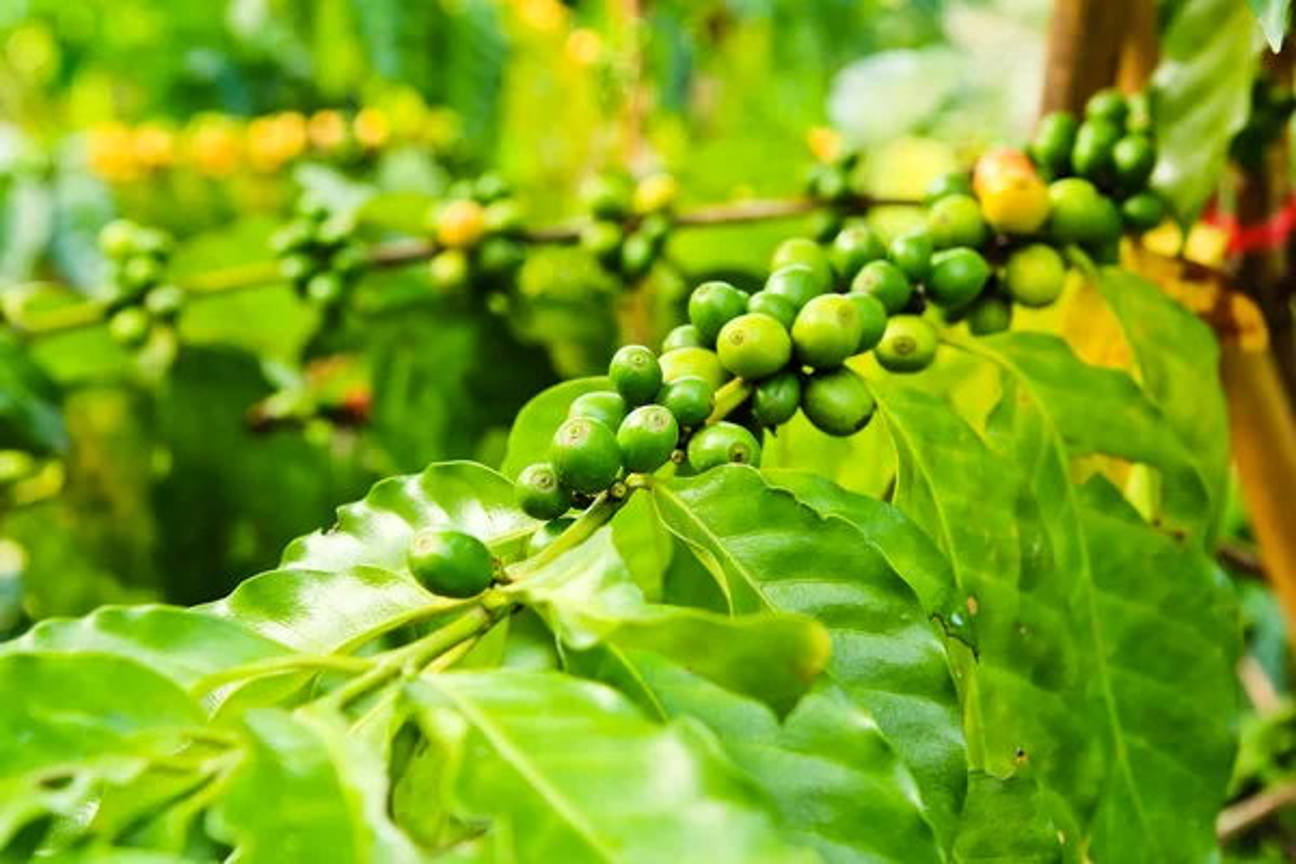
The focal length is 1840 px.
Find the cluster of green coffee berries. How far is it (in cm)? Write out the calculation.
Location: (629, 437)
Endpoints: (517, 493), (713, 396)
Size in the image = √((713 − 517)² + (493 − 396)²) = 219 px
Physical size ≈ 3.8 cm
Distance from the camera = focal length × physical size / size in the image = 1840 × 3.8 / 219 = 31.9 cm
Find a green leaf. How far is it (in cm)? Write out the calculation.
Location: (1130, 666)
Endpoints: (992, 351), (1195, 856)
Size in the image = √((1195 − 992)² + (856 − 351)²) = 544 px
Physical size ≈ 10.7 cm
Distance from the camera = focal length × physical size / size in the image = 1840 × 10.7 / 544 = 36.2 cm
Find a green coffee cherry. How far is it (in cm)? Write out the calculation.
Location: (450, 562)
Endpoints: (409, 549), (493, 577)
Size in the image = √((493 − 409)² + (577 − 549)²) = 89 px
Physical size ≈ 1.4 cm
Distance from the camera = focal length × physical size / size in the image = 1840 × 1.4 / 89 = 28.9 cm
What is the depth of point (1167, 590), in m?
0.366
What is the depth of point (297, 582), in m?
0.313
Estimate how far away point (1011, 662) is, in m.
0.340
